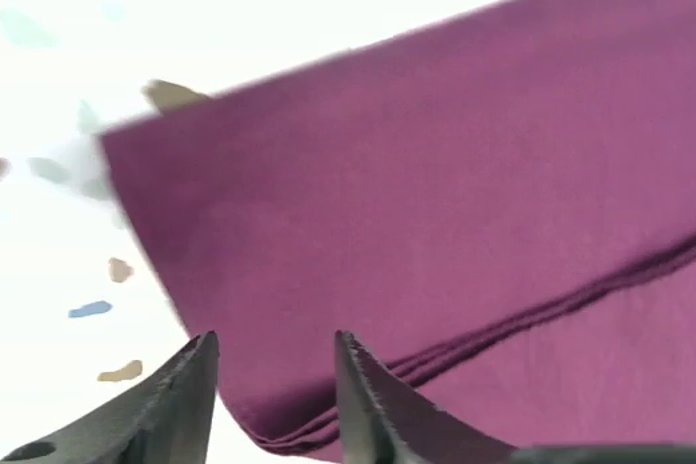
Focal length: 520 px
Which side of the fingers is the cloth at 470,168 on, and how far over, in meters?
Looks like 0.073 meters right.
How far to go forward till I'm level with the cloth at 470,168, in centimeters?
Roughly 7.9 centimeters ahead of the tips.
